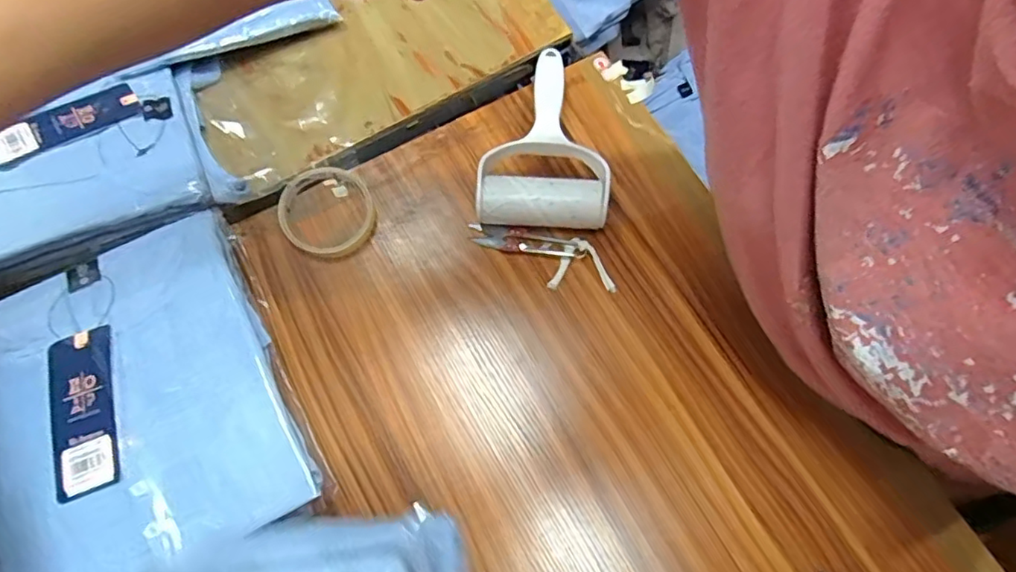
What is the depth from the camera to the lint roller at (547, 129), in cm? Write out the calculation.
Edge pixels: (548, 47), (547, 227)
Actual span across the line of sight ≈ 16.4 cm
Span in the image = sqrt((548 - 547)^2 + (227 - 47)^2) = 180 px
Focal length ≈ 580 px
Depth = focal length * actual span / span in the image = 580 * 16.4 / 180 = 52.8 cm
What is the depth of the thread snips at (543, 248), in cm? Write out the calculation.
Edge pixels: (468, 225), (616, 291)
Actual span across the line of sight ≈ 14.1 cm
Span in the image = sqrt((616 - 468)^2 + (291 - 225)^2) = 162 px
Depth = focal length * actual span / span in the image = 580 * 14.1 / 162 = 50.5 cm
